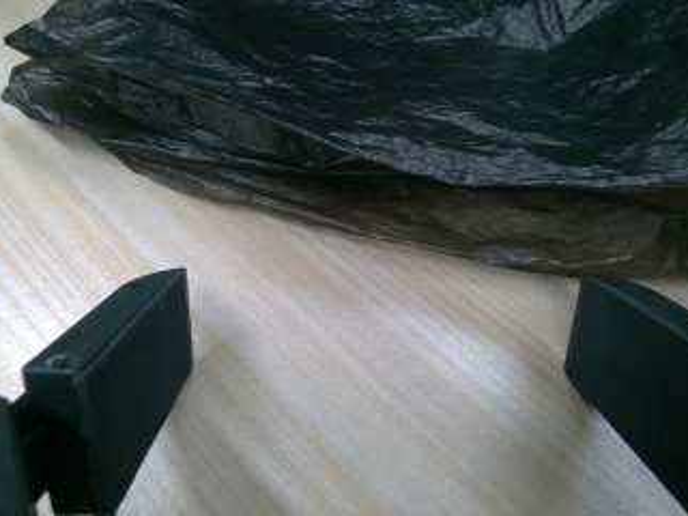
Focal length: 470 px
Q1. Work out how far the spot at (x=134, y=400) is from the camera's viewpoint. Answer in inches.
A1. Roughly 2.6 inches from the viewpoint.

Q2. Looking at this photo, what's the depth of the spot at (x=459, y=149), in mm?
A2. 83 millimeters or so.

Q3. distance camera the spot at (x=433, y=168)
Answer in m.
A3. The depth is 0.081 meters.

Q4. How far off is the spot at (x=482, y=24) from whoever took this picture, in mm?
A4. Close to 115 millimeters.

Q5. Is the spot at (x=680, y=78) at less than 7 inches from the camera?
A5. Yes.

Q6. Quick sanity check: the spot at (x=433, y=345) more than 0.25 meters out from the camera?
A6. No.

